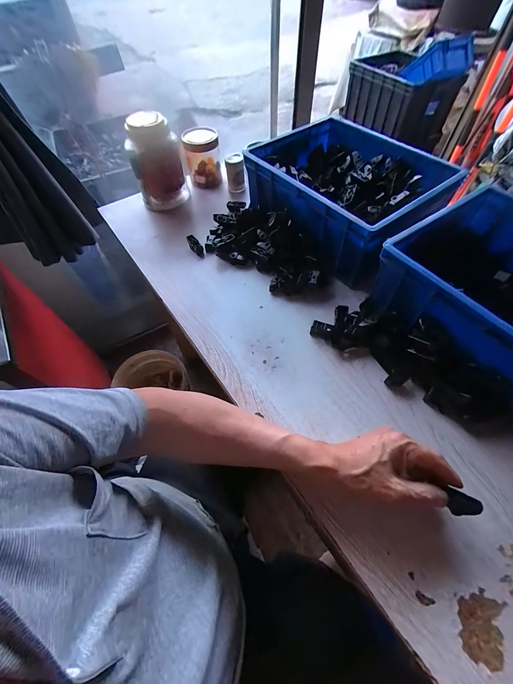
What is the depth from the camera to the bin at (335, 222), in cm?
58.3
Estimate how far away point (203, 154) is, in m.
0.654
